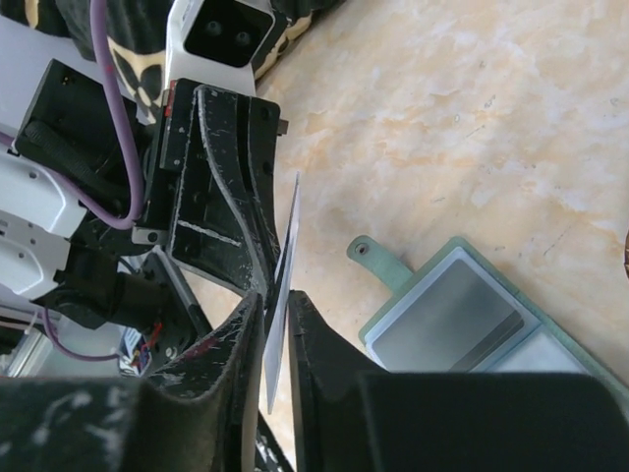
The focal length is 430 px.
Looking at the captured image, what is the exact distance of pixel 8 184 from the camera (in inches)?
11.70

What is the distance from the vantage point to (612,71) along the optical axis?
0.272m

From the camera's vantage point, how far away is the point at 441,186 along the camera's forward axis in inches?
12.78

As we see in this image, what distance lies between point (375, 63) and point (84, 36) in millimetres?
410

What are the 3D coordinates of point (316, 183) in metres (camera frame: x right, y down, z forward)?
(0.002, -0.052, 0.424)

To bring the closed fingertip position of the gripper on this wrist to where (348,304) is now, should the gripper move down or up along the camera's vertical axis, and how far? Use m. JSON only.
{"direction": "down", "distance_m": 0.034}

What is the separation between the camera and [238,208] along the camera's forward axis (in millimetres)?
211

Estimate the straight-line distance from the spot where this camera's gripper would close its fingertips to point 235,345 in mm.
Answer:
56

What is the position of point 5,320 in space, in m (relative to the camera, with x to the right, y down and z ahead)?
(-0.566, 0.154, 0.736)

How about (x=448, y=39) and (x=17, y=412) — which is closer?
(x=17, y=412)

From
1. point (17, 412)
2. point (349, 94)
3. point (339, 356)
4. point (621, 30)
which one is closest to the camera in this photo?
point (17, 412)

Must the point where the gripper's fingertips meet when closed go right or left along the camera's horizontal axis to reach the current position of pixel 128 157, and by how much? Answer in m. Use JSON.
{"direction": "left", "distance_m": 0.096}

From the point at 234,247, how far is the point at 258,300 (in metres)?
0.091

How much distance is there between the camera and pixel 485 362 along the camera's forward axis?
250mm

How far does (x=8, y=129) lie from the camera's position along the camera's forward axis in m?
0.299

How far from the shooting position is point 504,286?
0.262 m

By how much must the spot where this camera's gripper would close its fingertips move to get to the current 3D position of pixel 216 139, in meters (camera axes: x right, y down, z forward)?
(-0.039, -0.073, 0.074)

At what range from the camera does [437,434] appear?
0.032 meters

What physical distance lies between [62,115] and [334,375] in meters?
0.266

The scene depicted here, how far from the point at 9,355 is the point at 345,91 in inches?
37.35

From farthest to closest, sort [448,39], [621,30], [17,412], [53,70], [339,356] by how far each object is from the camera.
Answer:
[448,39]
[621,30]
[53,70]
[339,356]
[17,412]

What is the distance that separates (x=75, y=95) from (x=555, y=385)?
0.987ft

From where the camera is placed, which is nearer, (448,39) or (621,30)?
(621,30)

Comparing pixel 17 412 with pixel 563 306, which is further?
pixel 563 306

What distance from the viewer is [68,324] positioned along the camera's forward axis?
69.6 centimetres

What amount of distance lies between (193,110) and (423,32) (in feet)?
0.871

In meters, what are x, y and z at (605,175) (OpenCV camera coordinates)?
(0.167, -0.035, 0.253)
